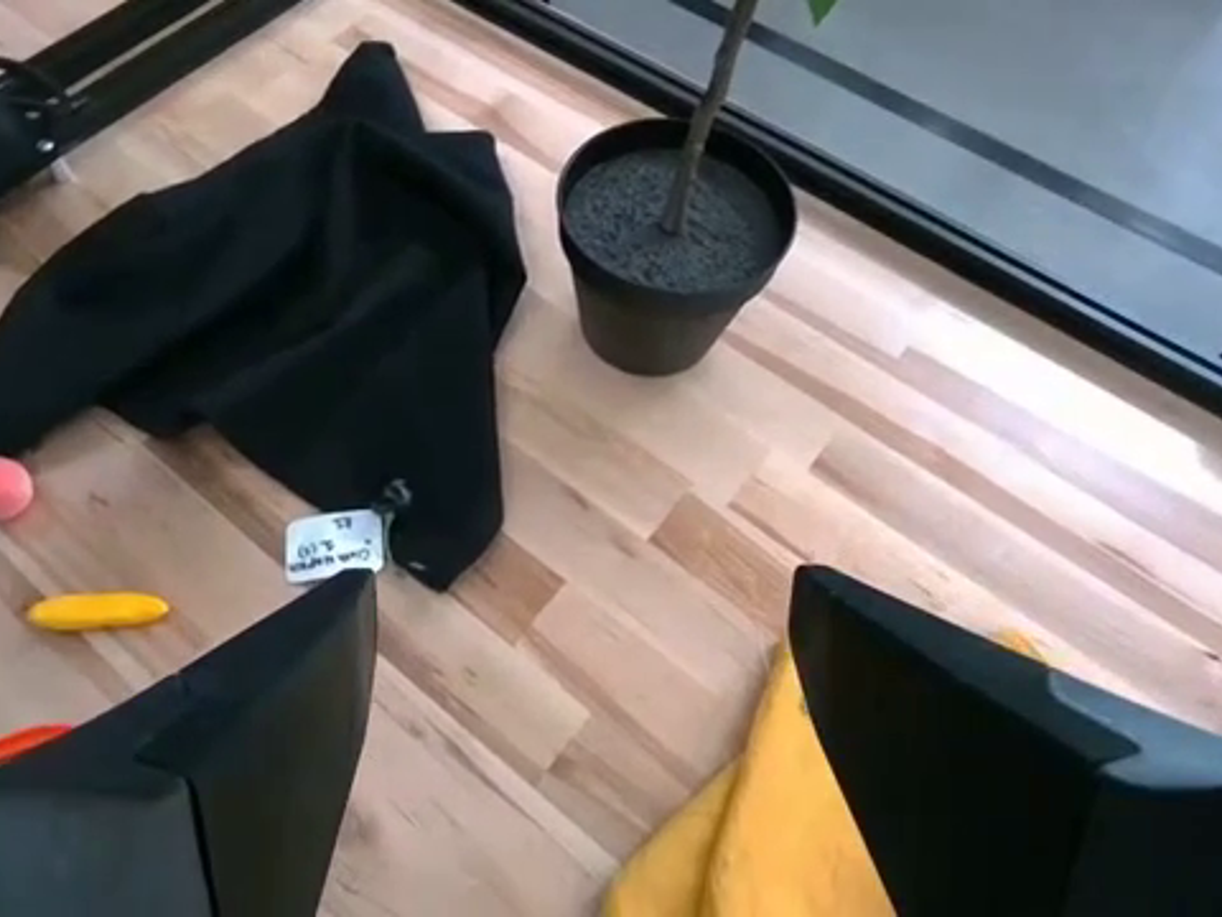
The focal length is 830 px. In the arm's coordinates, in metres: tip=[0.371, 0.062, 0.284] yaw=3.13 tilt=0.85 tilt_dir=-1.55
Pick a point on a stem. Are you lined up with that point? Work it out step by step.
Stem: pixel (678, 217)
Where the gripper would land if lowered straight down: (559, 812)
Offset right in the image: about 0.064 m
Offset up in the image: about 0.271 m
Image right, in the arm's axes = (cos(yaw), sin(yaw)) = (cos(3.13), sin(3.13)) = (-1.000, 0.012)
Image up, in the arm's axes = (-sin(yaw), cos(yaw)) = (-0.012, -1.000)
Move = offset right * image right + offset up * image up = 0.064 * (-1.000, 0.012) + 0.271 * (-0.012, -1.000) = (-0.067, -0.270) m
Goal = tip + move = (0.371, 0.062) + (-0.067, -0.270) = (0.304, -0.208) m
Distance to move = sqrt((-0.067)^2 + (-0.270)^2) = 0.278 m
Lined up (within 0.02 m)? 0.278 >= 0.02, so no
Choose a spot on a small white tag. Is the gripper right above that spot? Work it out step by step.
Small white tag: pixel (337, 538)
Where the gripper would land if lowered straight down: (559, 812)
Offset right in the image: about -0.114 m
Offset up in the image: about 0.130 m
Image right, in the arm's axes = (cos(yaw), sin(yaw)) = (cos(3.13), sin(3.13)) = (-1.000, 0.012)
Image up, in the arm's axes = (-sin(yaw), cos(yaw)) = (-0.012, -1.000)
Move = offset right * image right + offset up * image up = -0.114 * (-1.000, 0.012) + 0.130 * (-0.012, -1.000) = (0.112, -0.131) m
Goal = tip + move = (0.371, 0.062) + (0.112, -0.131) = (0.483, -0.069) m
Distance to move = sqrt(0.112^2 + (-0.131)^2) = 0.172 m
Lined up (within 0.02 m)? 0.172 >= 0.02, so no
